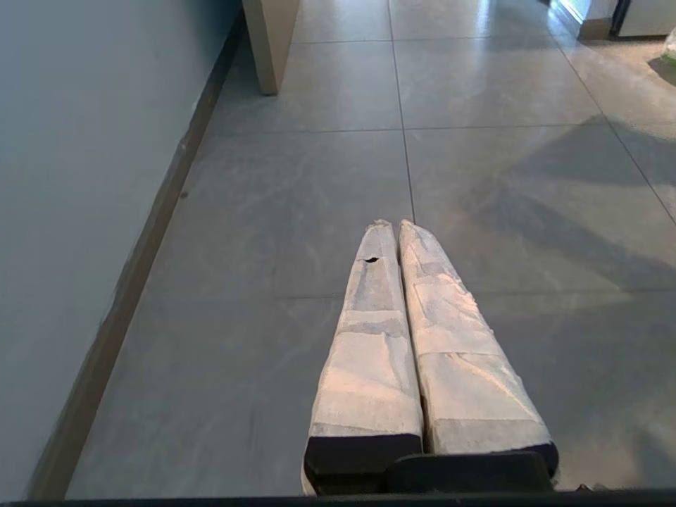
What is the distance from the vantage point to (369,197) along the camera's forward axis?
3.717 feet

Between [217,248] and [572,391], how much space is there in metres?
0.765

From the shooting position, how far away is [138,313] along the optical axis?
931 mm

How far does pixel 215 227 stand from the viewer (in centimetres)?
109.0

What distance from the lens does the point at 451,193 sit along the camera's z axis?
1.124 m

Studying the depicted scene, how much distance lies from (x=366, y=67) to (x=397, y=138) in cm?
44.3

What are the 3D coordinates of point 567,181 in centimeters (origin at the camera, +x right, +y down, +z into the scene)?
(57.7, -18.1, 113.1)

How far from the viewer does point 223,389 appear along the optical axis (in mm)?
809

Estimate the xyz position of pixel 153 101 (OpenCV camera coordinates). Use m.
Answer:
(-0.417, -0.343, 1.060)

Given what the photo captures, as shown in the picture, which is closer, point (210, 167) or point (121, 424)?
point (121, 424)

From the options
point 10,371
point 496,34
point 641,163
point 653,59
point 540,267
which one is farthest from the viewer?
point 496,34

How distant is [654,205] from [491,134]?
0.452 meters

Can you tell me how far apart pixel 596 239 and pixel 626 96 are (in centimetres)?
67.6

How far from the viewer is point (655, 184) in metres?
1.106

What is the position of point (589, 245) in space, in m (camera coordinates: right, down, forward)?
(0.550, -0.017, 0.984)

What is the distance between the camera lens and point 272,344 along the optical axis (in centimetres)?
86.3

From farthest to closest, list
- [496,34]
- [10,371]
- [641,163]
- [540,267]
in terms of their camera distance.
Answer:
[496,34] → [641,163] → [540,267] → [10,371]

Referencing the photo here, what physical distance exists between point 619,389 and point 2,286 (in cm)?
94.1

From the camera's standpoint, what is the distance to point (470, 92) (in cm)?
144.9

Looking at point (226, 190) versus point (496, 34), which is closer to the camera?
point (226, 190)

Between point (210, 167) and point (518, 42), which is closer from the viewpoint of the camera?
point (210, 167)

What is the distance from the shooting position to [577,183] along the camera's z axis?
1.124 m

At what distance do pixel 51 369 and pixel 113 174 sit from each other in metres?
0.373
